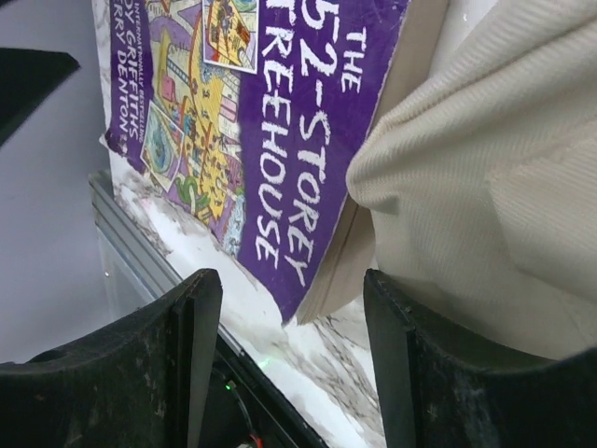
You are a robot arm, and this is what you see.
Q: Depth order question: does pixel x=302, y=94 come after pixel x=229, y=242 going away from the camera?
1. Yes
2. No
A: 2.
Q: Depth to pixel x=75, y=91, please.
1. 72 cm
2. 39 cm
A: 2.
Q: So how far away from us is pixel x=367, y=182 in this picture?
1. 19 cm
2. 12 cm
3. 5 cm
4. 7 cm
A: 2.
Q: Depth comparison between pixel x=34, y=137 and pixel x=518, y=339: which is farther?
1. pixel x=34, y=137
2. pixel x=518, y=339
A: 1.
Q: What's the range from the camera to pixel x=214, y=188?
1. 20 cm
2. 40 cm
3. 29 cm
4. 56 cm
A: 1.
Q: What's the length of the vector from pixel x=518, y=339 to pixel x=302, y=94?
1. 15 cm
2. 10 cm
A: 2.
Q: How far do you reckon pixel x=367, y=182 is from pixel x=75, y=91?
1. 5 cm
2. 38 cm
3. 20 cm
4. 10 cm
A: 2.
